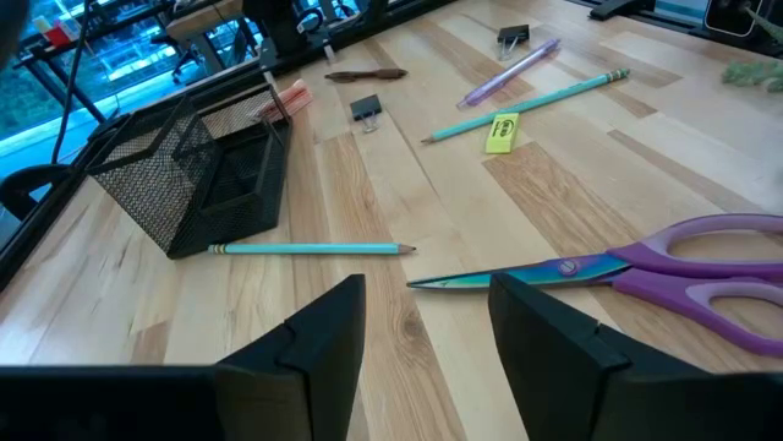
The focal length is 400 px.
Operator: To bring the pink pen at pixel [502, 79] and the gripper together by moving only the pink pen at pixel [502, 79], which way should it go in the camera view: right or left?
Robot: left
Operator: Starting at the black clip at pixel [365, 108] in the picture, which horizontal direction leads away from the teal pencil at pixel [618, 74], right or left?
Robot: left
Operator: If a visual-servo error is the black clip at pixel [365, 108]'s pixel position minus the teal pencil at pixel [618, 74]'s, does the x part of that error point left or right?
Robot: left
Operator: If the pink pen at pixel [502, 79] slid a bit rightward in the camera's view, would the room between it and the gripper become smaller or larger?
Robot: larger
